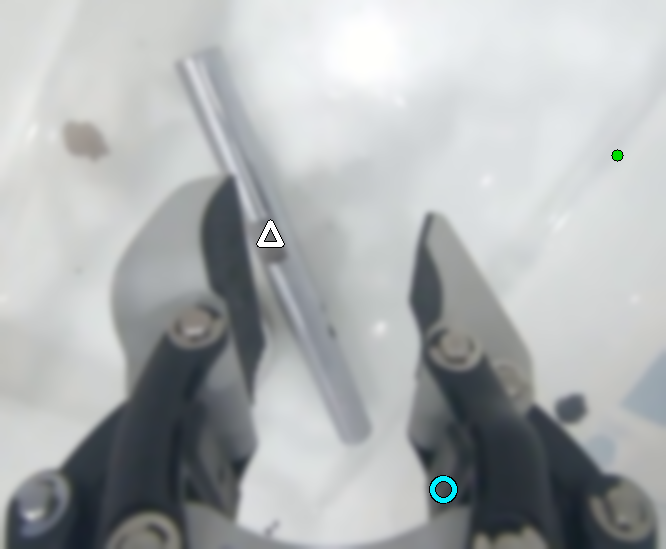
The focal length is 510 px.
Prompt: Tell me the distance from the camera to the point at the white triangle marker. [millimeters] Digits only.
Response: 166

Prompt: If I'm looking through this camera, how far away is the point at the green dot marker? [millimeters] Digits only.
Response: 180

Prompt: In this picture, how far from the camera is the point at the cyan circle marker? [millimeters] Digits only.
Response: 85

